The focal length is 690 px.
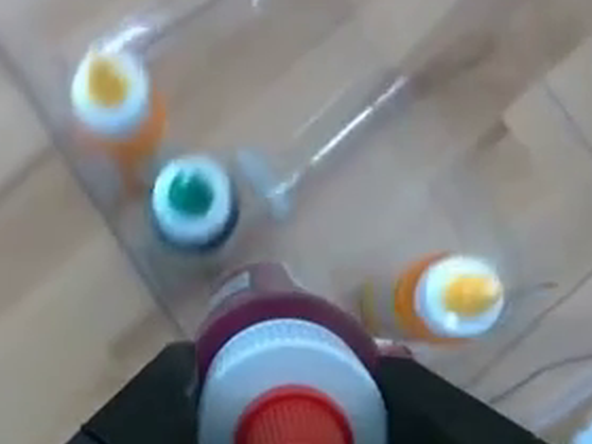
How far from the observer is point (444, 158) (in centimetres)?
36.0

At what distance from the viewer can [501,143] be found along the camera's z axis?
365 millimetres

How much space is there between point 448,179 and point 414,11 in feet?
0.299

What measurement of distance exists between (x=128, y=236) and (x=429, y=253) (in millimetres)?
150

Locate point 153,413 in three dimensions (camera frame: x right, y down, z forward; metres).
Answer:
(-0.017, 0.022, 0.078)

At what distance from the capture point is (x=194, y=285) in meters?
0.334

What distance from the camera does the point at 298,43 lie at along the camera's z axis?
363mm

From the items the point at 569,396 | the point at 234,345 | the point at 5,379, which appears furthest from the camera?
the point at 569,396

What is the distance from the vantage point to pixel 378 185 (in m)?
0.354

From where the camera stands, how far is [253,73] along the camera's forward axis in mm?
358

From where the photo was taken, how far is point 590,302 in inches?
13.91

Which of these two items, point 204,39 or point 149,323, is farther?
point 204,39

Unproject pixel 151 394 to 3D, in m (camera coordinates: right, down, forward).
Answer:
(-0.018, 0.021, 0.083)

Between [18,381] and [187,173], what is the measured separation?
15.4cm

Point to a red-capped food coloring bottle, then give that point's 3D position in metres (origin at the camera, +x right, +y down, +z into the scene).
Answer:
(285,428), at (-0.002, 0.027, 0.088)

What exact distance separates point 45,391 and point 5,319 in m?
0.041

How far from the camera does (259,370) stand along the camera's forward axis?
9.4cm

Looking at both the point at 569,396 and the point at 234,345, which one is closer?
the point at 234,345
